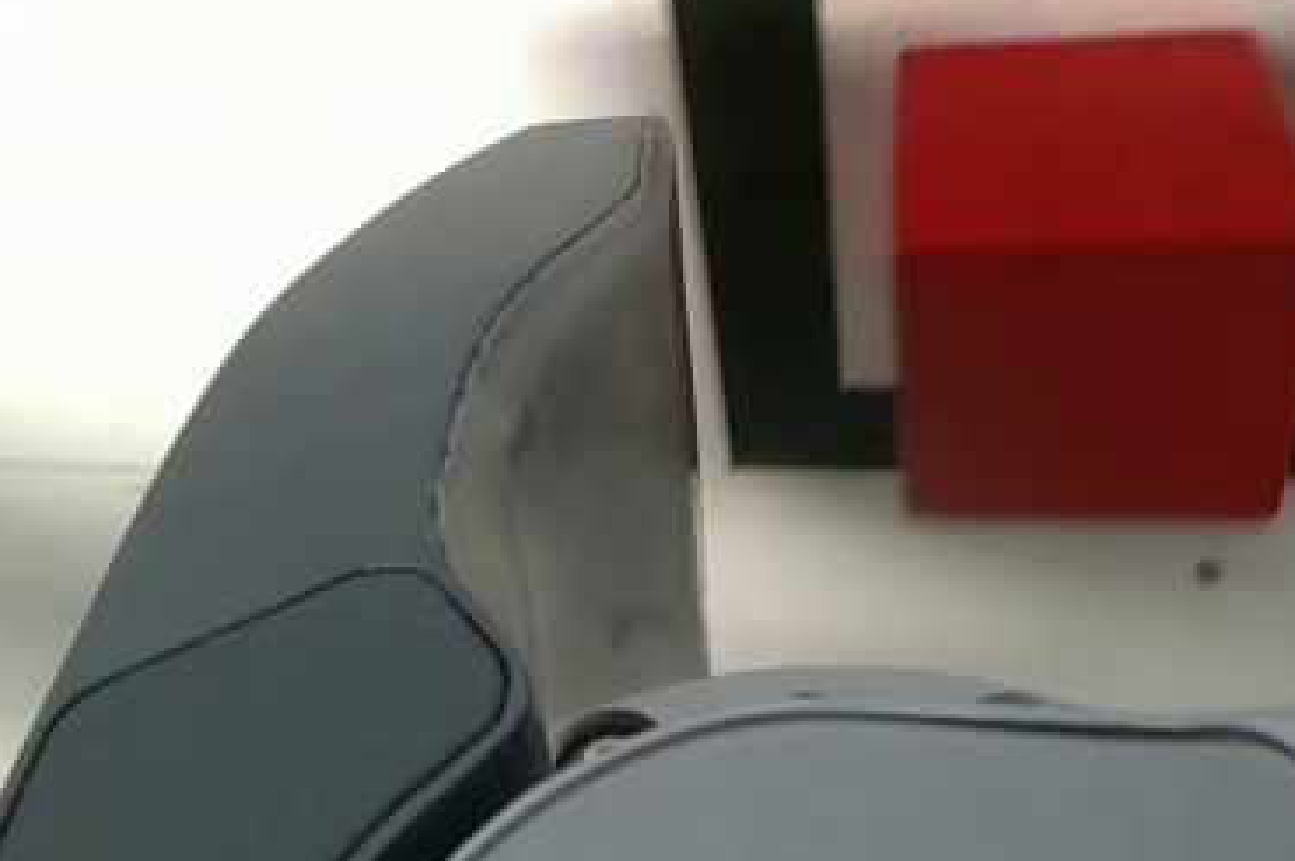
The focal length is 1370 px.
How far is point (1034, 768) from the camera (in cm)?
5.9
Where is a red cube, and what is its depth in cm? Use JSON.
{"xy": [1107, 218], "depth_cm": 13.2}
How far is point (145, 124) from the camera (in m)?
0.187
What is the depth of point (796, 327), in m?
0.192
